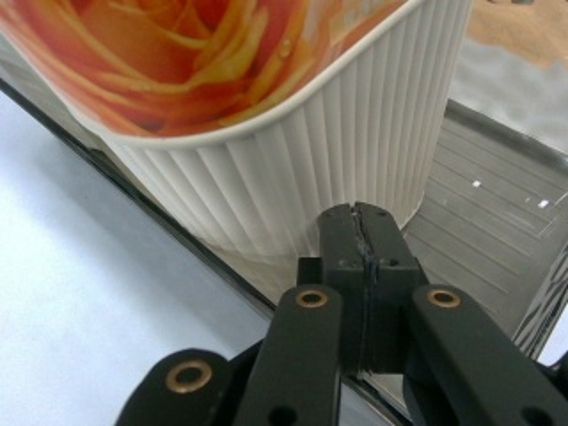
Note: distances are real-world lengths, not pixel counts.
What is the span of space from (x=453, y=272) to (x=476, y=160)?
0.199 feet

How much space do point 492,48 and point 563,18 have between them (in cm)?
3.1

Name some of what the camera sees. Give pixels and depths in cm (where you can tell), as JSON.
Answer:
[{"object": "ribbed cream bottle", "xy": [299, 149]}, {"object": "tray", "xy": [496, 203], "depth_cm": 17.0}]

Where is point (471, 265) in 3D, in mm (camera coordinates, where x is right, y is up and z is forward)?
(81, -23, 159)

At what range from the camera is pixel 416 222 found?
0.567 ft

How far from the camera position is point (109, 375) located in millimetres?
166

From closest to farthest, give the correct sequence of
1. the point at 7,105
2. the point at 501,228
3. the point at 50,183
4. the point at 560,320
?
1. the point at 560,320
2. the point at 501,228
3. the point at 50,183
4. the point at 7,105

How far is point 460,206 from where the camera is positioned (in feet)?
0.57

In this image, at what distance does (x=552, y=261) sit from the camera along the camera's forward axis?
6.07 inches

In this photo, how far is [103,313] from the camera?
0.588ft

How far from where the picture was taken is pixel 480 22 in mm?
158

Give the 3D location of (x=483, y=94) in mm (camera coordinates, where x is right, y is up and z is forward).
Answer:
(100, 59, 185)

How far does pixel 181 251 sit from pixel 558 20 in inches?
7.25

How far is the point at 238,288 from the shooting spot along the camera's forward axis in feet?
0.56

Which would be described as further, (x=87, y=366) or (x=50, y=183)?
(x=50, y=183)

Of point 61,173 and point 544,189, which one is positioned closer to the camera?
point 544,189

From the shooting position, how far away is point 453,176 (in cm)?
18.1

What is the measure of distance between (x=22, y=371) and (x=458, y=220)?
0.658ft
